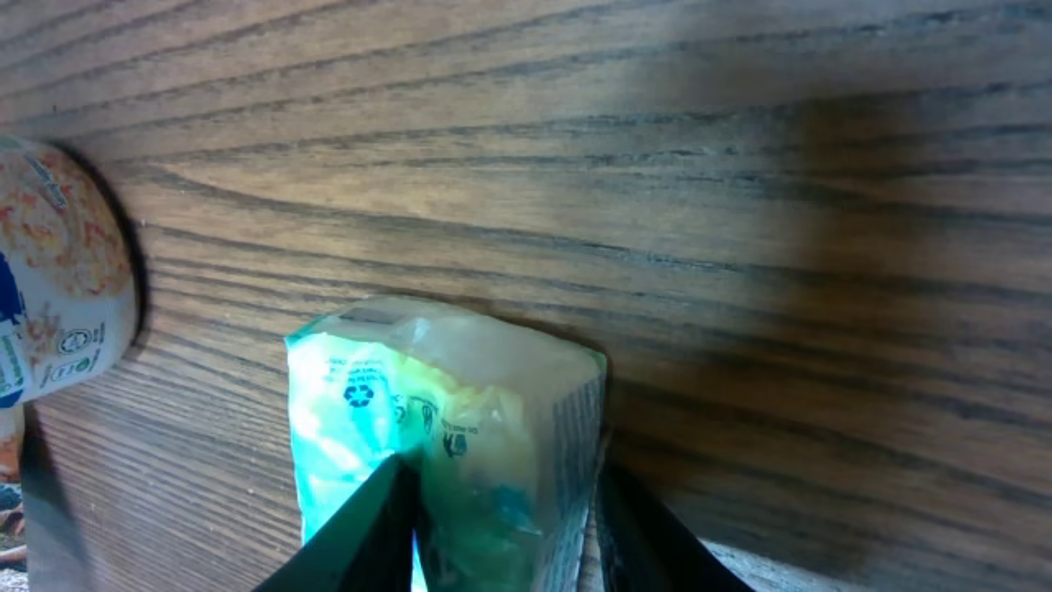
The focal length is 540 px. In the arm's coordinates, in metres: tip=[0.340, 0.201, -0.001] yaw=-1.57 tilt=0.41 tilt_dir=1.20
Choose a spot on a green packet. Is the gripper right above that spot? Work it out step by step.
Green packet: pixel (444, 387)
Spot straight below the gripper: (520, 489)
Offset right in the image: about -0.007 m
Offset up in the image: about 0.024 m
Image right, in the arm's axes = (cos(yaw), sin(yaw)) = (cos(-1.57), sin(-1.57)) = (0.001, -1.000)
Image up, in the arm's axes = (-sin(yaw), cos(yaw)) = (1.000, 0.001)
Move = offset right * image right + offset up * image up = -0.007 * (0.001, -1.000) + 0.024 * (1.000, 0.001) = (0.024, 0.007) m
New position = tip + move = (0.340, 0.201) + (0.024, 0.007) = (0.364, 0.208) m
Distance to move = sqrt(0.024^2 + 0.007^2) = 0.025 m
Lined up (within 0.02 m)? 0.025 >= 0.02, so no
